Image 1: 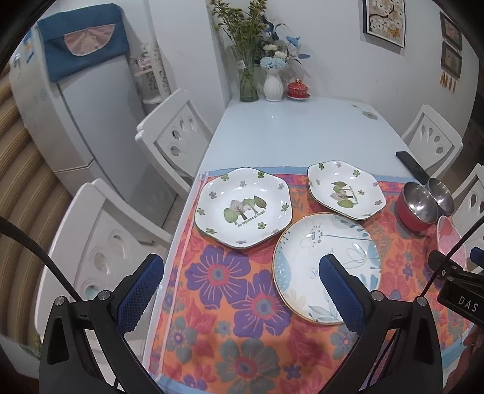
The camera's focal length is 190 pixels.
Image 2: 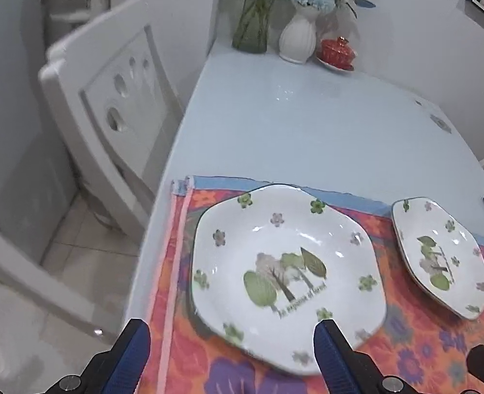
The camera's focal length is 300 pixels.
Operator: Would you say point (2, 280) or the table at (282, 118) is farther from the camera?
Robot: the table at (282, 118)
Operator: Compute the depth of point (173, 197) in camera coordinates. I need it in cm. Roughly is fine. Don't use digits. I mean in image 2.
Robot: thirty-four centimetres
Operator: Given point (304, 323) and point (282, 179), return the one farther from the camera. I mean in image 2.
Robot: point (282, 179)
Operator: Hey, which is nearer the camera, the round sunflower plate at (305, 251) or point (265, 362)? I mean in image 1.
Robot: point (265, 362)
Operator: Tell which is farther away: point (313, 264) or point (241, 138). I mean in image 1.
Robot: point (241, 138)
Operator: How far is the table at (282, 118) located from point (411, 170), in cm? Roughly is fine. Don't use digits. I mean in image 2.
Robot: twenty-six centimetres
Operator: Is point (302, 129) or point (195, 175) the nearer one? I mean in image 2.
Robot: point (195, 175)
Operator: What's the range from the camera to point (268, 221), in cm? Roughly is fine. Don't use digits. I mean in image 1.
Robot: thirty-six centimetres
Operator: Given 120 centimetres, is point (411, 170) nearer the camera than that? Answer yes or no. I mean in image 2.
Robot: yes
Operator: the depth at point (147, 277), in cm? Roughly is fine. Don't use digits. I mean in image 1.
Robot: eight centimetres
